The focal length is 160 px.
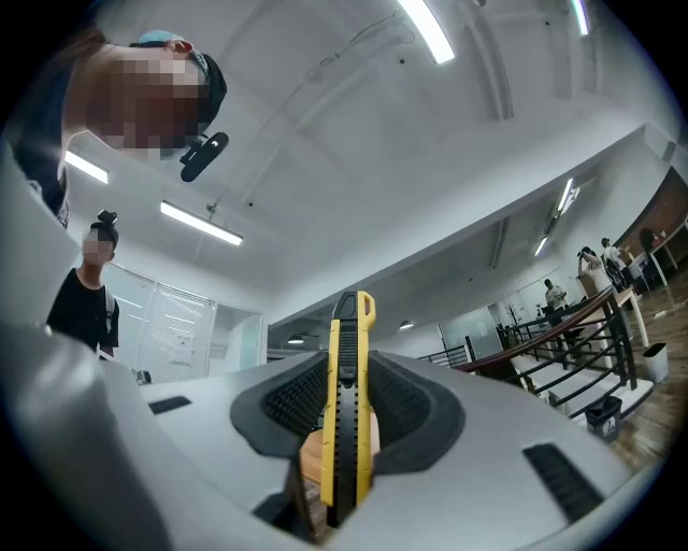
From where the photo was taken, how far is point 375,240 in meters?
2.084

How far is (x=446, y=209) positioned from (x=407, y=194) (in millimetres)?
617

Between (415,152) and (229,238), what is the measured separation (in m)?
3.143

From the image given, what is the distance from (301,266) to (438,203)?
2.490 m

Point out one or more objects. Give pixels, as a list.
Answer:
- utility knife (349, 409)

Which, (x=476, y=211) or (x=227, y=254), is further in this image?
(x=227, y=254)

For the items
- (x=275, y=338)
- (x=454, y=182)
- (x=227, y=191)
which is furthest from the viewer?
(x=275, y=338)

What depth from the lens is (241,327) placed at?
319.6cm

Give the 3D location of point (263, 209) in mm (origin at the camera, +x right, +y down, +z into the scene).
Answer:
(-1505, -1187, 2693)

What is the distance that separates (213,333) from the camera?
8.207 feet

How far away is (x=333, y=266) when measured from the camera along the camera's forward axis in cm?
244.8

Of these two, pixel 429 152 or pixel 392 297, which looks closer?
pixel 429 152

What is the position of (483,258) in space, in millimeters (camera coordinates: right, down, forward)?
(4895, -535, 4770)

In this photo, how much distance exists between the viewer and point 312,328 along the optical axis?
6.533 meters

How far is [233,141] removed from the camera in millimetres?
1668

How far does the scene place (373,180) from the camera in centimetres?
253.0

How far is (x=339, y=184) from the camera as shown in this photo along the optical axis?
2.565 meters

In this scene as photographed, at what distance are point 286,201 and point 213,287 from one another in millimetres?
2199
